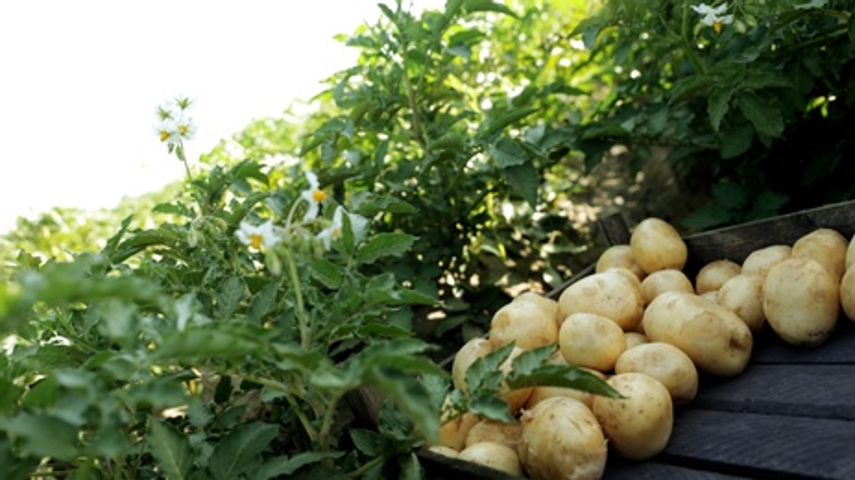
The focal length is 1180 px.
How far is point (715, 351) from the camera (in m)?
0.941
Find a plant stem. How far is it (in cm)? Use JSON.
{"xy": [298, 301], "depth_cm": 82.5}
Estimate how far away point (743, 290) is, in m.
0.988
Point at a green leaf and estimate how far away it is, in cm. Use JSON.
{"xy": [562, 379], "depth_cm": 81.2}
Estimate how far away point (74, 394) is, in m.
0.714
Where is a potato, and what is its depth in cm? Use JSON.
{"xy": [700, 331], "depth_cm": 94.2}
